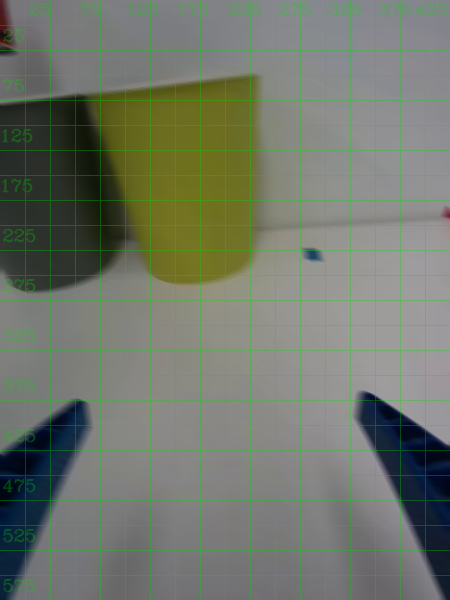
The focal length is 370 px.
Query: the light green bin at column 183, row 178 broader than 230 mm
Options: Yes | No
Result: No
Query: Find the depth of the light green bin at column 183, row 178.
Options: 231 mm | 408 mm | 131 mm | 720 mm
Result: 408 mm
